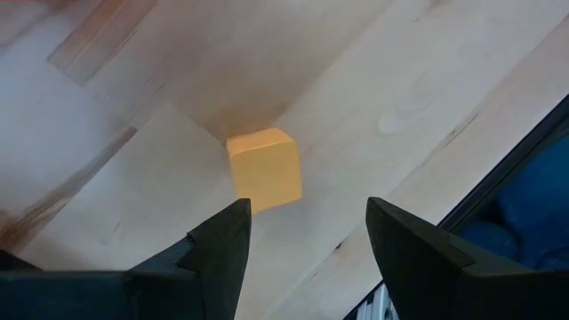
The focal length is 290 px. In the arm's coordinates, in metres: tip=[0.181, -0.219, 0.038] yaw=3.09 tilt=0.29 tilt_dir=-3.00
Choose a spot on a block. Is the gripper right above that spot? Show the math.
Block: pixel (263, 151)
Spot straight below the gripper: (297, 193)
Error right in the image ≈ -0.014 m
Error up in the image ≈ 0.019 m
Image right, in the arm's axes = (cos(yaw), sin(yaw)) = (cos(3.09), sin(3.09)) = (-0.999, 0.052)
Image up, in the arm's axes = (-sin(yaw), cos(yaw)) = (-0.052, -0.999)
Move = error right × image right + error up × image up = -0.014 × (-0.999, 0.052) + 0.019 × (-0.052, -0.999) = (0.013, -0.020) m
Goal = tip + move = (0.181, -0.219) + (0.013, -0.020) = (0.194, -0.239) m
Length of the move = √(0.013² + (-0.020)²) = 0.024 m
Lined up (within 0.02 m)? 0.024 ≥ 0.02, so no
